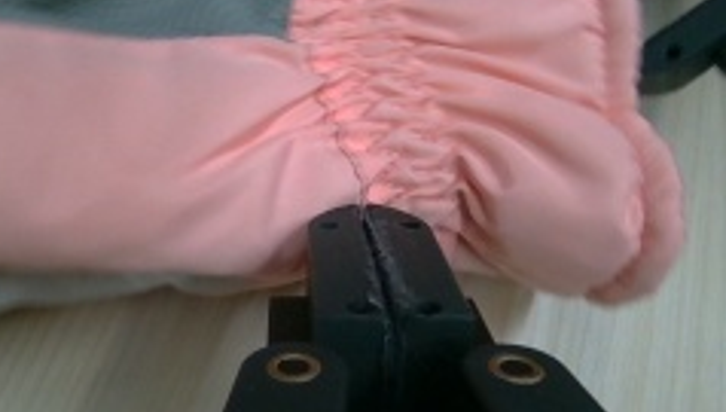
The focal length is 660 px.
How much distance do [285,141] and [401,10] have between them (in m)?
0.03

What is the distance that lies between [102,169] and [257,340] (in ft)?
0.17

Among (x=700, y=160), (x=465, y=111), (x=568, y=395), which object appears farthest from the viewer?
(x=700, y=160)

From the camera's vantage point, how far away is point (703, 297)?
17.4 centimetres

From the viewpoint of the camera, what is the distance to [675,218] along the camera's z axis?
0.336ft

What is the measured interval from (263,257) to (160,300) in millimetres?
38

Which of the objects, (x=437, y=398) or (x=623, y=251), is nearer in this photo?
(x=437, y=398)

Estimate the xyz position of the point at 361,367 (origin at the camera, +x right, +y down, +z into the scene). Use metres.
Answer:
(0.000, 0.019, 0.079)

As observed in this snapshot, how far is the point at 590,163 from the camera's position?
101 mm

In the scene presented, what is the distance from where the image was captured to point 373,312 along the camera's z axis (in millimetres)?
80

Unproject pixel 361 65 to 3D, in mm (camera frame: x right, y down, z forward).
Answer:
(-1, -24, 113)

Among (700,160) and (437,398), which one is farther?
(700,160)

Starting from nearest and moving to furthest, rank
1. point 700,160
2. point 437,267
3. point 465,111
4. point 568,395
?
point 568,395 → point 437,267 → point 465,111 → point 700,160

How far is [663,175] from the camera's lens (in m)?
0.10

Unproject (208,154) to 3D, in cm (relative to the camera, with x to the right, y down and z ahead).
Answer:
(-2.3, -0.8, 9.7)

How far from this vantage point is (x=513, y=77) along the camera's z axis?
11.3 centimetres

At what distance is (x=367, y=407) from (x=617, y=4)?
0.08m

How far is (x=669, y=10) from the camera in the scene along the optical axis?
0.21m

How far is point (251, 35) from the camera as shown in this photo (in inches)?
4.43

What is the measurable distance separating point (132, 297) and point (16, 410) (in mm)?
29

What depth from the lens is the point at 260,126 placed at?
0.336 feet

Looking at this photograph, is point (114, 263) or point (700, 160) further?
point (700, 160)

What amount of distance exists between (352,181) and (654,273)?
4.8cm
